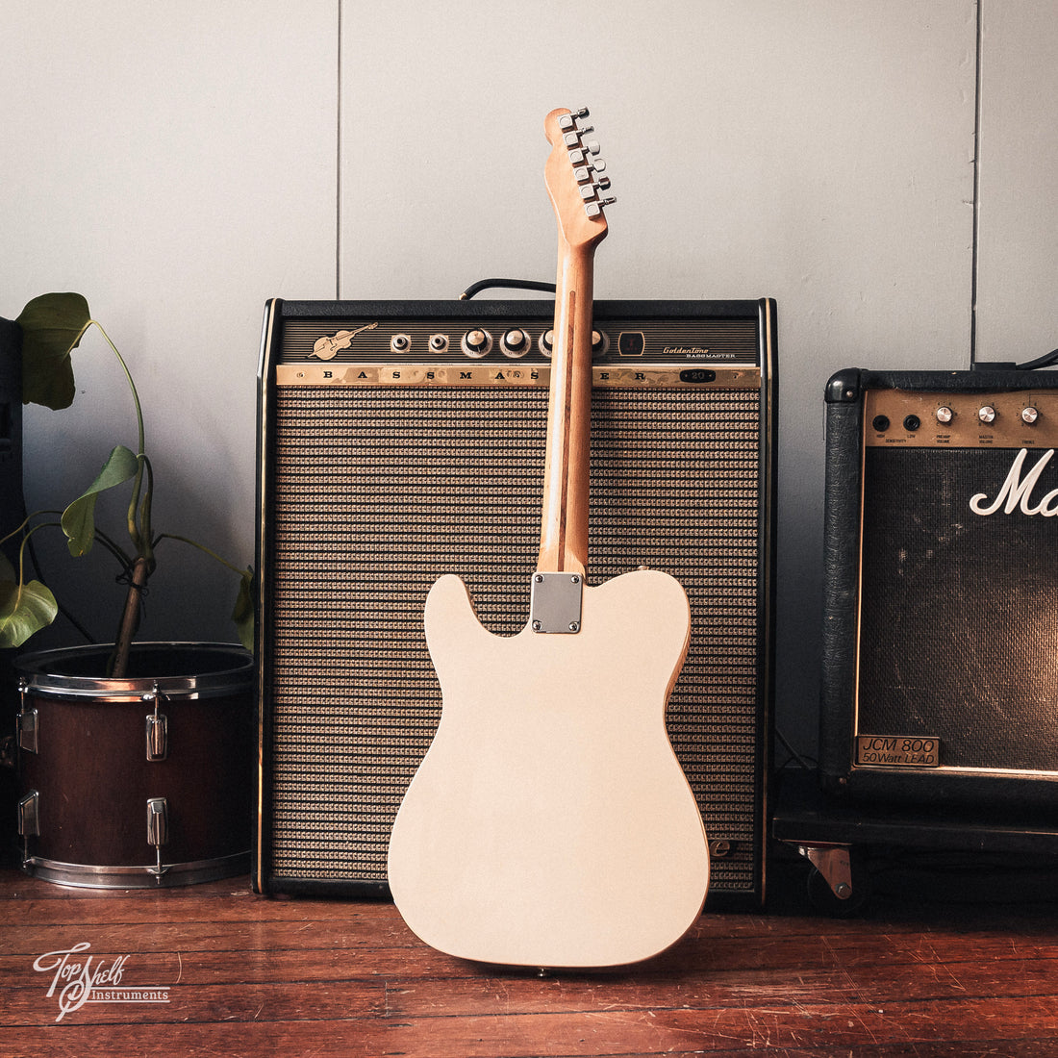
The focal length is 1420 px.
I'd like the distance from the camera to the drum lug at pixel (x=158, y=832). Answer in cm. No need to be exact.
around 173 cm
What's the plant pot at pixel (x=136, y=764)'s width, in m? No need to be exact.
around 0.34 m
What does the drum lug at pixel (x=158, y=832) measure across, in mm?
around 26 mm
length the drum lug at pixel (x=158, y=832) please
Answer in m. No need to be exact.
around 0.11 m
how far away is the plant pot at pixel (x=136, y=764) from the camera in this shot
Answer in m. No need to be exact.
around 1.73 m
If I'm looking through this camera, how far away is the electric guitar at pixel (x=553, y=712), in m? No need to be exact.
around 1.54 m
